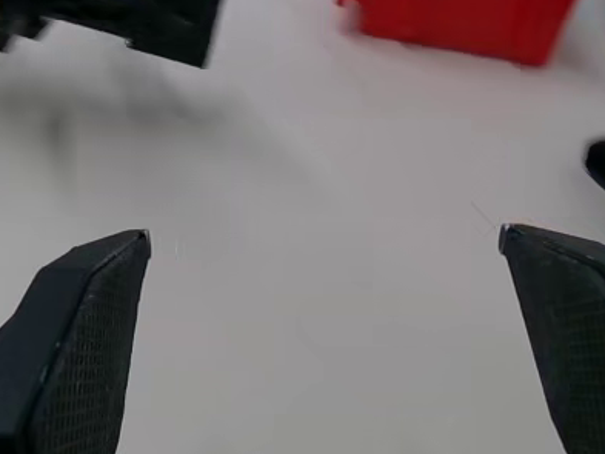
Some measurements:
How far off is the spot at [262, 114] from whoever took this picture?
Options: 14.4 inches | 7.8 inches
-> 14.4 inches
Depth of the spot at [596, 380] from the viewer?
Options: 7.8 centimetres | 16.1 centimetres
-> 7.8 centimetres
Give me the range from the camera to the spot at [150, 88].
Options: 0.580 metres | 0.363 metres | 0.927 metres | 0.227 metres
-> 0.363 metres
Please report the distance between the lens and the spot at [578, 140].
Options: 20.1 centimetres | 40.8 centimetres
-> 40.8 centimetres
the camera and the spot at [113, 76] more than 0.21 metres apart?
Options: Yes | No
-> Yes
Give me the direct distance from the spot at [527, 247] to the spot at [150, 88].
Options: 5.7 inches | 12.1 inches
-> 12.1 inches
